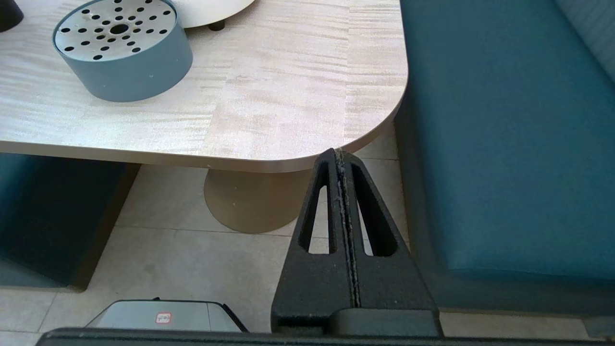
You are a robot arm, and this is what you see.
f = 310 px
> Depth-wise, which is further back, the point at (472, 254) or the point at (313, 30)?
point at (472, 254)
> At what distance from the camera does the point at (123, 232) appear? In cm, please. Number only.
101.1
> How far back is the point at (172, 210) relative to the point at (335, 124), as seen by the camera? In cm, please. Number only.
74.4
> What is the depth value of the point at (77, 237)? In cm, please. Number only.
83.9
> What distance is the point at (16, 54) from the camera at? In cm, please. Number only.
36.9
